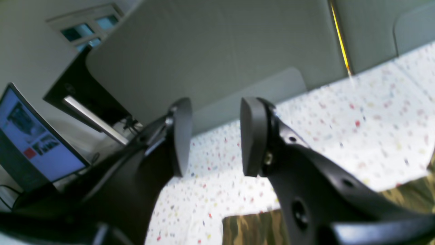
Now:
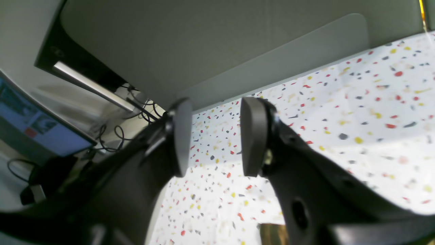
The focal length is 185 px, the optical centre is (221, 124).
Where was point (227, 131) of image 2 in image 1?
[206, 153]
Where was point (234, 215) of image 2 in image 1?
[204, 215]
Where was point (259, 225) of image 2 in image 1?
[223, 219]
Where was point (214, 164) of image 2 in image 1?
[194, 179]
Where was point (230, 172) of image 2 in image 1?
[205, 183]
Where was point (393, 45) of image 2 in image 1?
[322, 88]
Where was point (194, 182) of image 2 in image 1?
[175, 196]
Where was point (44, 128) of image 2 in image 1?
[44, 148]
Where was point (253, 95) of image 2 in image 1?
[229, 125]
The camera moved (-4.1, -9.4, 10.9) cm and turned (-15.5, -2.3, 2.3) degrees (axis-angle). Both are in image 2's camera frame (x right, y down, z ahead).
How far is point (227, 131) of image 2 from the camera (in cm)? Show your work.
In image 1: (206, 153)
Lens distortion: small
Corrected for the turn = (206, 153) rotated by (15.5, 2.3, -2.3) degrees = (214, 103)
Parallax in y = 103 - 131 = -28 px
Pixels from centre = 103 - 124 = -21 px
Depth = (focal length × move down - pixels from centre × move ahead) / parallax = (185 × (-9.4) - (-21) × 10.9) / (-28) = (-1739 - (-228.9)) / (-28) = -1510.1 / (-28) = 53.9 cm
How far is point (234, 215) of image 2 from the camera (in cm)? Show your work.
In image 1: (204, 215)
Lens distortion: small
Corrected for the turn = (204, 215) rotated by (15.5, 2.3, -2.3) degrees = (215, 159)
Parallax in y = 159 - 215 = -56 px
Pixels from centre = 159 - 124 = 35 px
Depth = (focal length × move down - pixels from centre × move ahead) / parallax = (185 × (-9.4) - 35 × 10.9) / (-56) = (-1739 - 381.5) / (-56) = -2120.5 / (-56) = 37.9 cm
